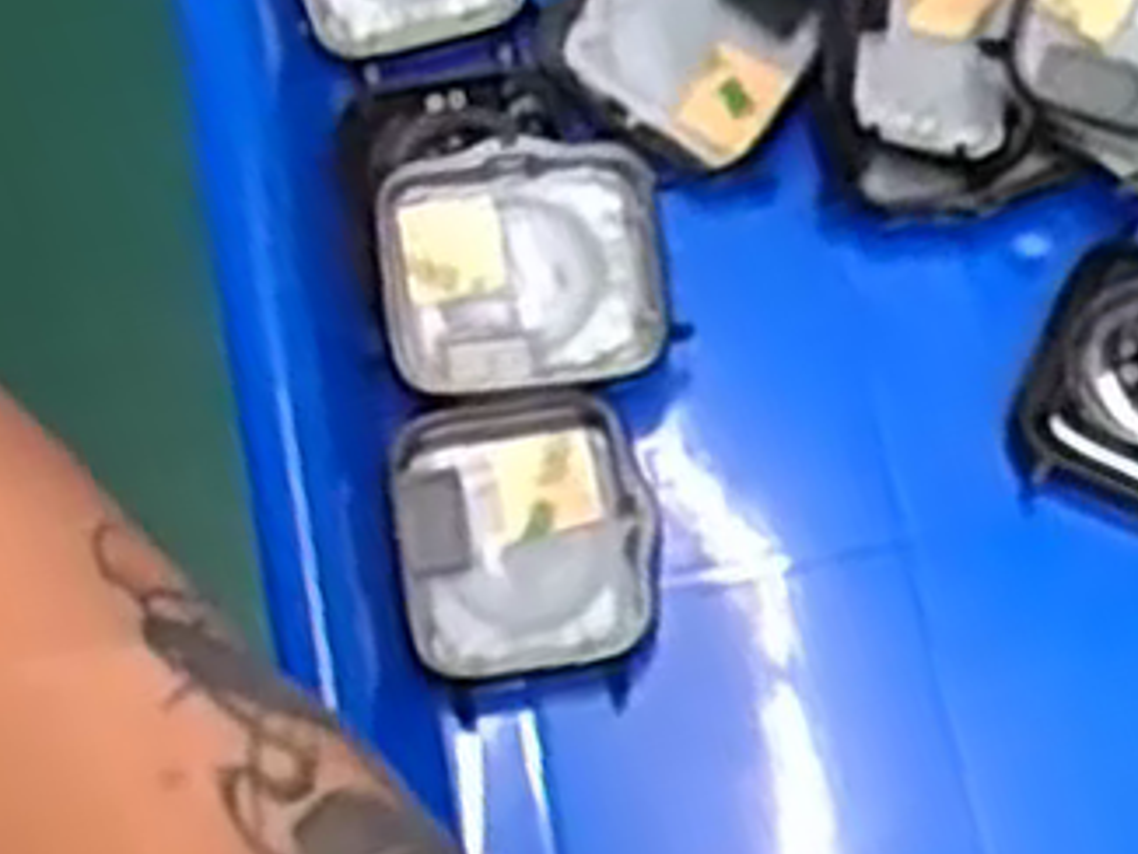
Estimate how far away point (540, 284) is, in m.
0.36
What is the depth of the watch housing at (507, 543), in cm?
36.4
